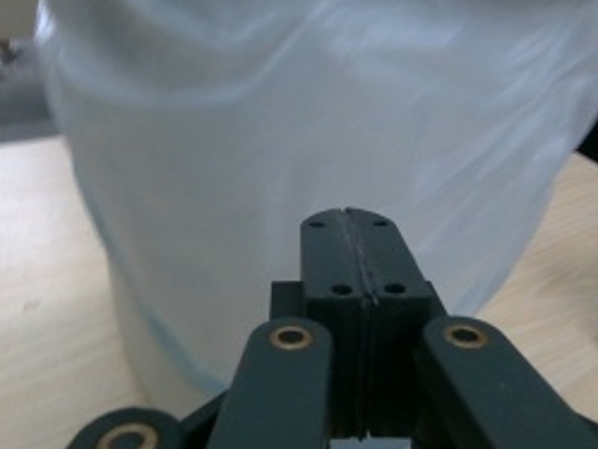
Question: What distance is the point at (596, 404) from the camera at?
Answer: The distance from the camera to the point at (596, 404) is 35.2 centimeters.

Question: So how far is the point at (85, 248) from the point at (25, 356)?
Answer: The direct distance between the point at (85, 248) and the point at (25, 356) works out to 10.1 centimeters.

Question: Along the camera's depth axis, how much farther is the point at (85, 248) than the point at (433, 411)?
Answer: In this image, the point at (85, 248) is behind the point at (433, 411) by roughly 31.1 centimeters.

